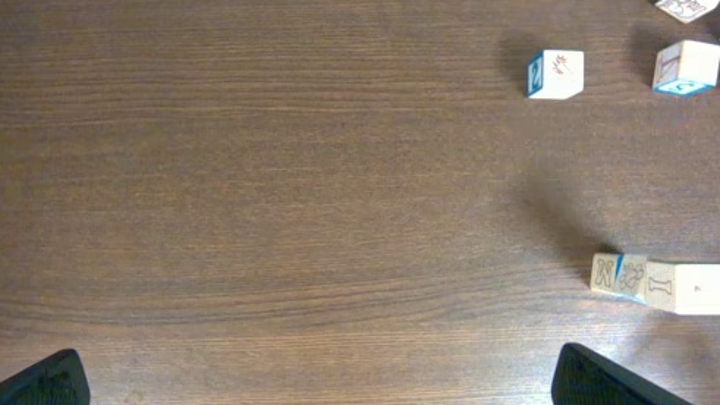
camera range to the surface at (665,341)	401 millimetres
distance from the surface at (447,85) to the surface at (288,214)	167 millimetres
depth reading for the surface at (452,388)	384 millimetres
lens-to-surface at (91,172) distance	365 millimetres
